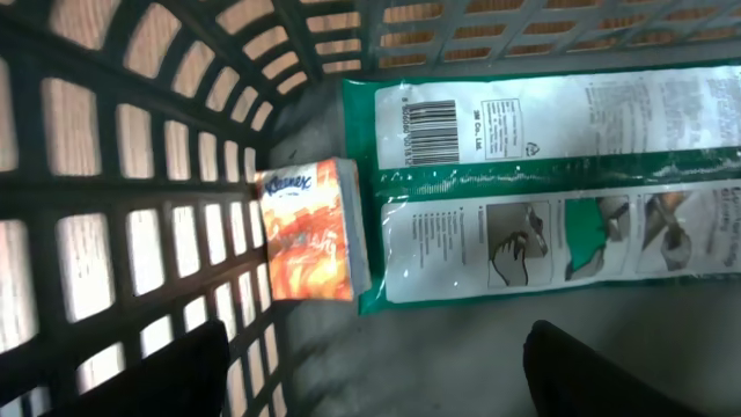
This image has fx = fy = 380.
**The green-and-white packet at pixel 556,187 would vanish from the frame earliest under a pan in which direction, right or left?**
left

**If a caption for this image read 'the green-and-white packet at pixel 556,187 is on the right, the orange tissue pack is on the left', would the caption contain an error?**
no

